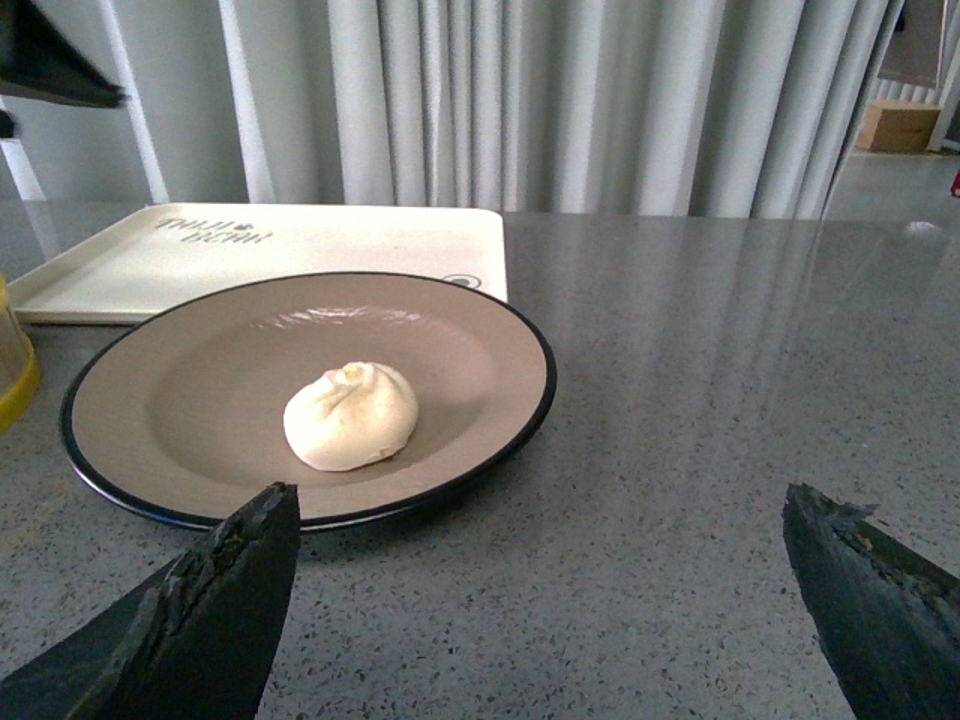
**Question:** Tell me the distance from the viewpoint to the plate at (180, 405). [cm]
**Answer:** Around 29 centimeters.

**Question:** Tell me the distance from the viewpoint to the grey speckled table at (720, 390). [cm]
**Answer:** Around 37 centimeters.

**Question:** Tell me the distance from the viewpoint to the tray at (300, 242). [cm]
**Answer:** Around 59 centimeters.

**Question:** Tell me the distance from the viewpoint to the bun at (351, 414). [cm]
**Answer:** Around 25 centimeters.

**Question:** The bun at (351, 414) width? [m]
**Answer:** Around 0.06 meters.

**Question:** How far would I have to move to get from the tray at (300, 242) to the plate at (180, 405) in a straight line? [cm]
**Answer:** Around 33 centimeters.

